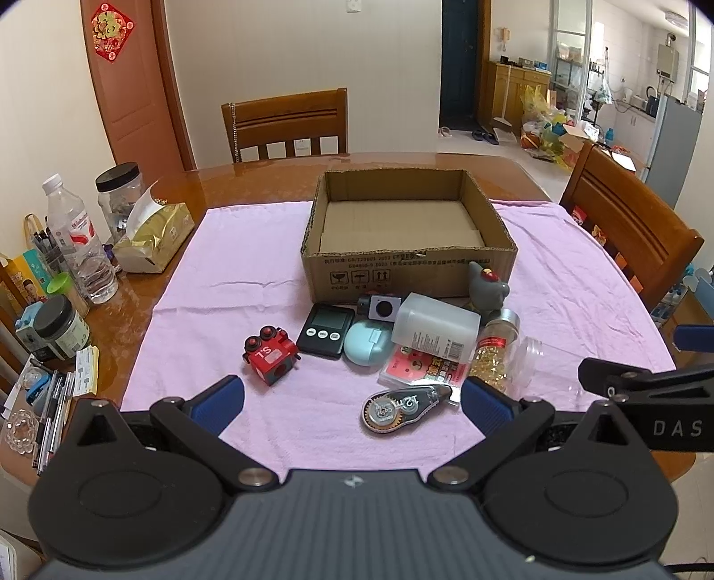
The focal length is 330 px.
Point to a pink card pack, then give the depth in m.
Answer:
(424, 368), 0.331 m

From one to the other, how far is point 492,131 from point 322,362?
3846mm

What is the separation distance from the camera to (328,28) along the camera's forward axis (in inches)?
60.79

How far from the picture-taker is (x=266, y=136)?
3.021 feet

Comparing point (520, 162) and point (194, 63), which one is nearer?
point (194, 63)

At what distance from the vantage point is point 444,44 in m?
2.961

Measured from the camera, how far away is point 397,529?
0.149 feet

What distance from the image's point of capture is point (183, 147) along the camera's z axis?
1979mm

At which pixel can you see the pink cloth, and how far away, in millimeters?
[223,276], 458 millimeters

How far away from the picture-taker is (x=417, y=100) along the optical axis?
191.4 centimetres

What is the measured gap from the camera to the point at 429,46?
1.627m

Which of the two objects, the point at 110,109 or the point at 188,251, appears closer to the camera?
the point at 188,251

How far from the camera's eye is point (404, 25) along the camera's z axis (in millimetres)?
1525

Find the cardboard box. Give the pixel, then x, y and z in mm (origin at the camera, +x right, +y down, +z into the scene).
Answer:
[410, 263], at (64, -41, 366)

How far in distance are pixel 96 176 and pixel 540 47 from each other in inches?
178.26

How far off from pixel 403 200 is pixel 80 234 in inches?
21.25

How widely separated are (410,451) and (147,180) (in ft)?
6.782

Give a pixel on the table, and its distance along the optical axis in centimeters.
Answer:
(250,174), 71.5 centimeters

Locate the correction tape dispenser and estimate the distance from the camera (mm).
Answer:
[404, 408], 295 mm

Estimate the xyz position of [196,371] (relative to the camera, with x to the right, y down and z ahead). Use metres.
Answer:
(-0.180, 0.082, 0.346)

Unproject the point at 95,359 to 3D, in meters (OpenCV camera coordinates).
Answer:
(-0.348, 0.081, 0.345)

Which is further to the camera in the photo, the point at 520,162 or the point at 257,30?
the point at 520,162
